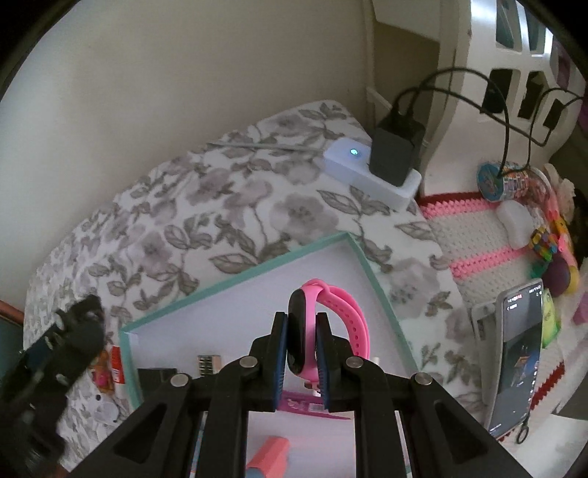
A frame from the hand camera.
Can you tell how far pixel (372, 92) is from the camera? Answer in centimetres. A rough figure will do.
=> Its depth is about 34 cm.
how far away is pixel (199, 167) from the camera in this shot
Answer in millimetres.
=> About 324 mm from the camera.
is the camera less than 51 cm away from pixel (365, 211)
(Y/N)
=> Y
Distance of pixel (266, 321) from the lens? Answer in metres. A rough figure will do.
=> Looks like 0.21 m.
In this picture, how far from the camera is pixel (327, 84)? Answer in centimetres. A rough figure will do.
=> It's about 35 cm away.
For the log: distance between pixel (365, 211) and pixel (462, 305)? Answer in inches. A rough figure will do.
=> About 6 in apart.
